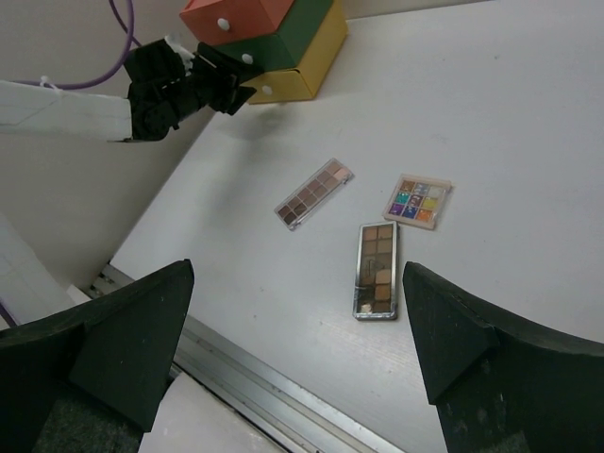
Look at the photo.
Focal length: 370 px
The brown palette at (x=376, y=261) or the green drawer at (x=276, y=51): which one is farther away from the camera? The green drawer is the more distant one.
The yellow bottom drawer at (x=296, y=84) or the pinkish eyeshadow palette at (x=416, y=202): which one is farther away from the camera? The yellow bottom drawer is the more distant one.
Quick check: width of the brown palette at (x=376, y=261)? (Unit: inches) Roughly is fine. My estimate is 2 inches.
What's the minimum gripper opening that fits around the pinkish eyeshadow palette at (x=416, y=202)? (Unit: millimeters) Around 68 millimeters, I'd say.
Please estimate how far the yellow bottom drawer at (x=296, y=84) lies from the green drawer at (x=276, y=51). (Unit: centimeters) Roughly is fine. Estimated: 7 centimeters.
